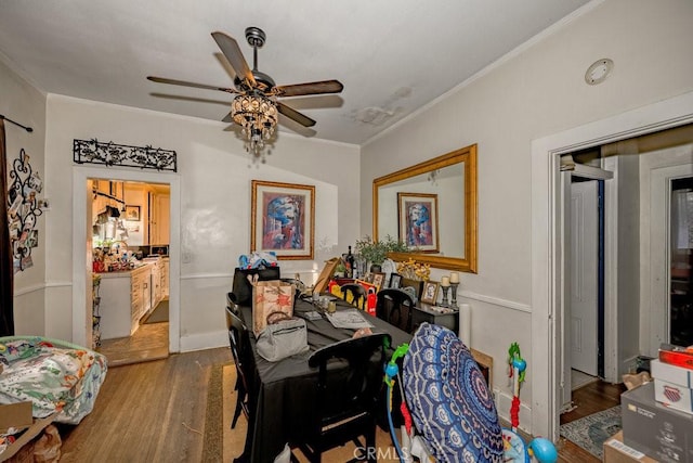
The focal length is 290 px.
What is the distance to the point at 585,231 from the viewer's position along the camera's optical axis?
3.06 m

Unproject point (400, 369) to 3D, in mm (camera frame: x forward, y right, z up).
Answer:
(1721, 319, -819)

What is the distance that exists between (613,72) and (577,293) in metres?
2.31

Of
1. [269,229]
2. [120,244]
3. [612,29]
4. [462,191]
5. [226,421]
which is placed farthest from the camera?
[120,244]

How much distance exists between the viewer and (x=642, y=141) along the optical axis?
9.78 feet

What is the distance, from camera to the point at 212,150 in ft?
12.7

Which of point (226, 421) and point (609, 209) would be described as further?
point (609, 209)

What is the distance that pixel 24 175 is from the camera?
270 centimetres

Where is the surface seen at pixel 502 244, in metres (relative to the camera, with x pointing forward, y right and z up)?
(2.41, 1.31, -0.11)

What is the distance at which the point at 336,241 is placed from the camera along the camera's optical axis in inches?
182

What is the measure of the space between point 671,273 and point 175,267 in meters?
5.58

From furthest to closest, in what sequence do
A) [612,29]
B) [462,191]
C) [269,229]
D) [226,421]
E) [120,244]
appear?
[120,244] → [269,229] → [462,191] → [226,421] → [612,29]

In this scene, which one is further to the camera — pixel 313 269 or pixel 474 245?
pixel 313 269

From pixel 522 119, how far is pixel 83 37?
11.2 ft

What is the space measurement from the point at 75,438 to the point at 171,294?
1.70 meters

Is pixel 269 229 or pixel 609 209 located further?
pixel 269 229

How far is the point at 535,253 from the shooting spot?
2.14 metres

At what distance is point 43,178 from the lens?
309 centimetres

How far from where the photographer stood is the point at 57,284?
10.4 ft

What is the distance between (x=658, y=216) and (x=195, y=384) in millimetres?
5164

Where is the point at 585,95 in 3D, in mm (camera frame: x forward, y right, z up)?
(1859, 1537, 872)

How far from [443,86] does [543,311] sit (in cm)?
219

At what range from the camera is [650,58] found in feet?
5.18
